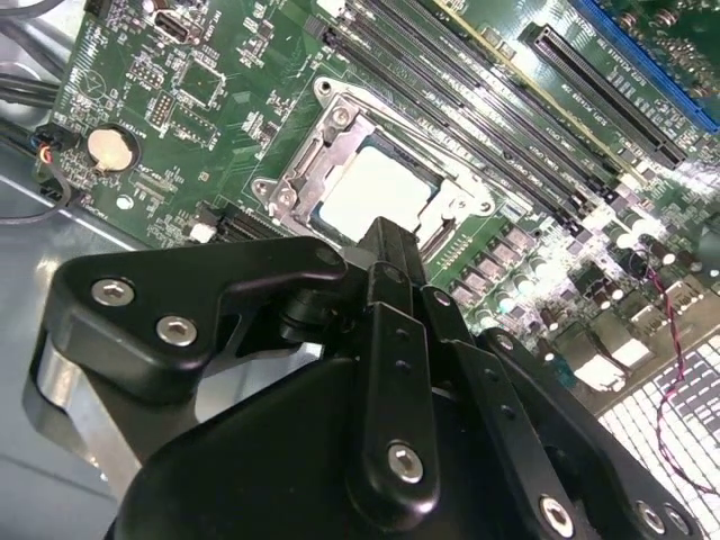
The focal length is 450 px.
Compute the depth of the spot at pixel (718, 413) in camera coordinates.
Looks like 194 millimetres.
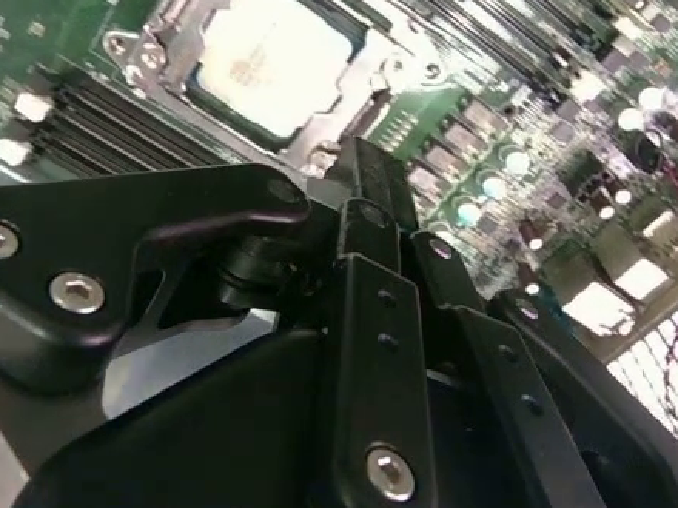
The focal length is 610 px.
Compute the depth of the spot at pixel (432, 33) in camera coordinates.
Looks like 204 millimetres.
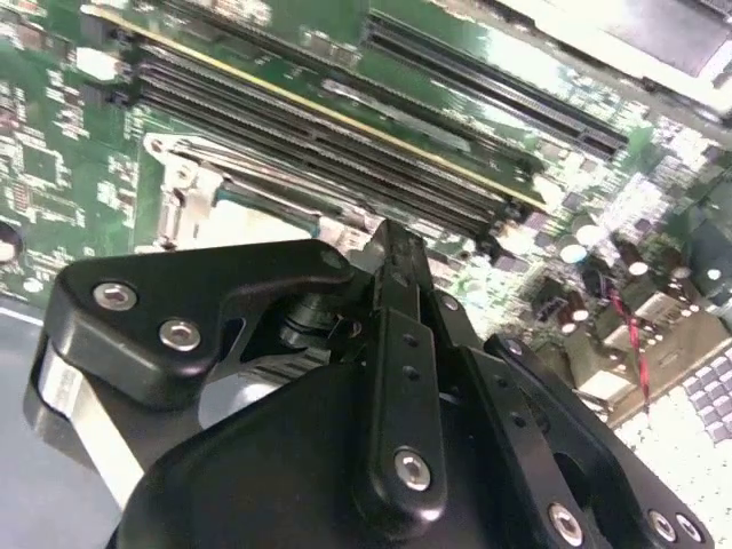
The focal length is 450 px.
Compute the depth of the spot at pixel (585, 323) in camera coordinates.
Looks like 203 millimetres.
